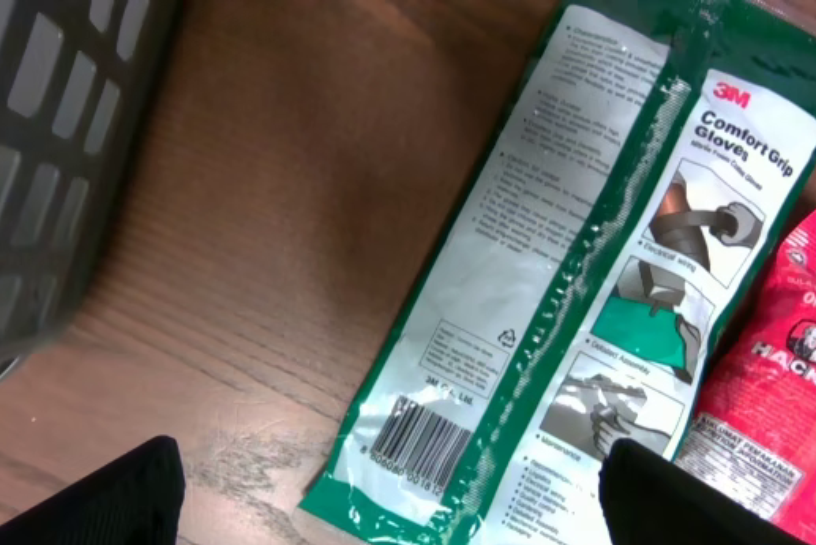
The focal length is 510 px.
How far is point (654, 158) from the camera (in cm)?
22.0
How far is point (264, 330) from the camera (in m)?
0.232
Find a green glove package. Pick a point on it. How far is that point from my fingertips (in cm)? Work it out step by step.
Where the fingertips would meet: at (379, 471), depth ~ 9.5 cm
Green glove package: at (660, 142), depth ~ 22.0 cm
Forward = object depth - fingertip depth = 22.0 - 9.5 = 12.5 cm
Right of the fingertips ~ 12.0 cm
Down from the fingertips ~ -9.7 cm
Total distance = sqrt(forward**2 + right**2 + down**2) = sqrt(12.5**2 + 12.0**2 + (-9.7)**2) = 19.9 cm
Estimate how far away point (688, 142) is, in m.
0.220
